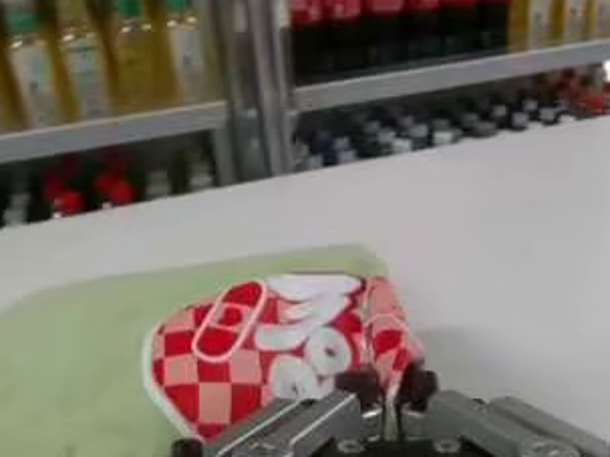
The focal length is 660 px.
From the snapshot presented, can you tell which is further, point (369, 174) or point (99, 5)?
point (99, 5)

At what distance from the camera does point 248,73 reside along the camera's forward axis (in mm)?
939

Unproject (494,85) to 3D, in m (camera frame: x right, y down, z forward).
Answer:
(0.422, -0.318, 1.438)

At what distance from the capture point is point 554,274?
0.384 metres

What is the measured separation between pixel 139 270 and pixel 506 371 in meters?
0.232

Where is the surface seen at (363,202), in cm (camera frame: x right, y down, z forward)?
(4.4, -2.0, 48.9)

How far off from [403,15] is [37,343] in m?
0.897

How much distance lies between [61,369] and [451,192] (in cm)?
29.4

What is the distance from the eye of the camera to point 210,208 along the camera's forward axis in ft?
1.634

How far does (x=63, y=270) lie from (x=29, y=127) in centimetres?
62.6

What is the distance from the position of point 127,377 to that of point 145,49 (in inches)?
29.66

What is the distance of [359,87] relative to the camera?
1076 millimetres

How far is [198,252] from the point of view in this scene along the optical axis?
1.445 ft

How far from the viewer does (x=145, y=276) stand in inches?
16.01

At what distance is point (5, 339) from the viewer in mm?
366

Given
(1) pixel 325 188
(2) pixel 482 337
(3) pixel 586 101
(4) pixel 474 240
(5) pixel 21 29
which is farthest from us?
(3) pixel 586 101

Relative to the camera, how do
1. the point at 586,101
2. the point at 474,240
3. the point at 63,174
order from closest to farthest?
the point at 474,240, the point at 63,174, the point at 586,101

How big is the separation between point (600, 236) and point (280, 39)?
601 mm

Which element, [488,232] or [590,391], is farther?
[488,232]

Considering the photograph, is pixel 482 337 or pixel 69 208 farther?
pixel 69 208

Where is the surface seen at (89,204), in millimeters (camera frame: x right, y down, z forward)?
(-341, -39, 1076)

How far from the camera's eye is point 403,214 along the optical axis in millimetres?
468

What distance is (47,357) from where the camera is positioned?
35.3 cm
